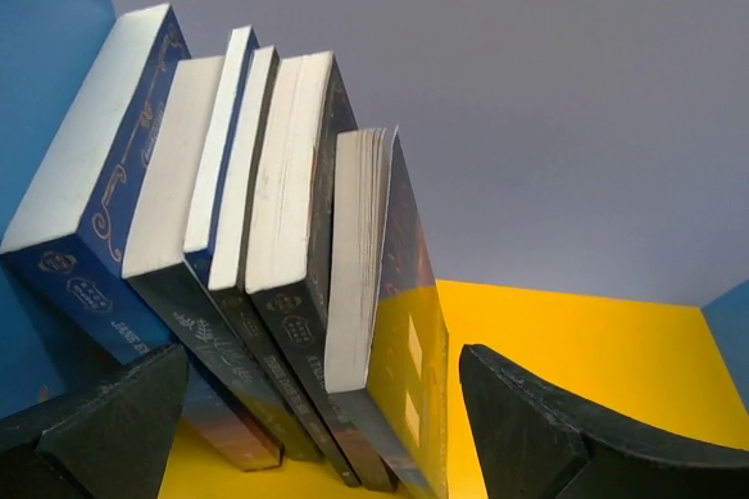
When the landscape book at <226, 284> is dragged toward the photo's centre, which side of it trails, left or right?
left
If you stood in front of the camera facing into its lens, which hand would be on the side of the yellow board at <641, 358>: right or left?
left
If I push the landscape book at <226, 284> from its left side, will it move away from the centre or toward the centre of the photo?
toward the centre
